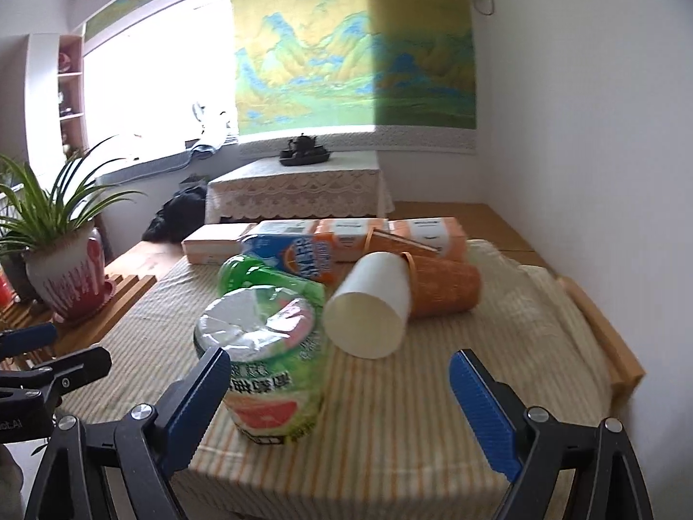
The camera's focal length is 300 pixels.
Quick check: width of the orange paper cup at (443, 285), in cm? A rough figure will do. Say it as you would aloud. Six centimetres
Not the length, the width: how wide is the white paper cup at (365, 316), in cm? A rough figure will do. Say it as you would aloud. Seven centimetres
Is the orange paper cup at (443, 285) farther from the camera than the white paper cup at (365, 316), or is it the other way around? The orange paper cup
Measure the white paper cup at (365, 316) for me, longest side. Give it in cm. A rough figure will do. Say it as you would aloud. Eleven centimetres
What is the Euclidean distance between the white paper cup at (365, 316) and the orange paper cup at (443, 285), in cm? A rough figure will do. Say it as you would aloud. Nine centimetres
